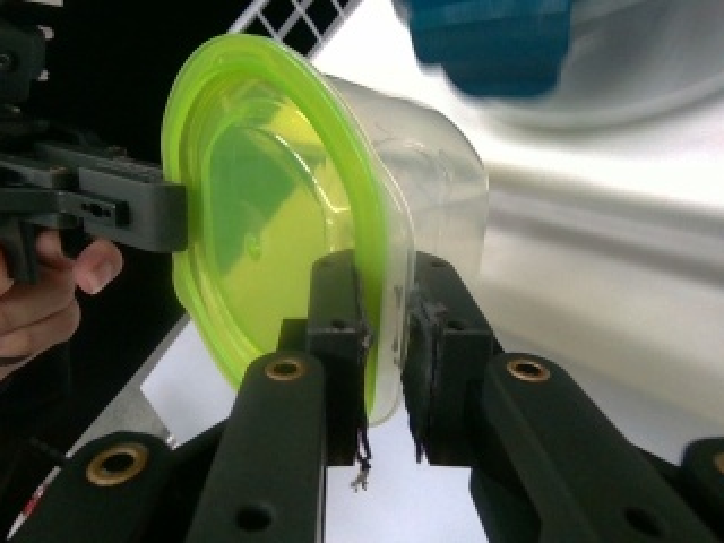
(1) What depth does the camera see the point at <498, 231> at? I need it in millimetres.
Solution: 412 millimetres
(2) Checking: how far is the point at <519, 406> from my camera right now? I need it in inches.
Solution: 2.5 inches
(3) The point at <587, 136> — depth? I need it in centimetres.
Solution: 42.5 centimetres
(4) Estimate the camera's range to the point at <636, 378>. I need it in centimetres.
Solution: 30.3 centimetres
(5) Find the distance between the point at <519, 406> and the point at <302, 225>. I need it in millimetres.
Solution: 84 millimetres
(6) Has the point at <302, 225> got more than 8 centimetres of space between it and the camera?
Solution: yes
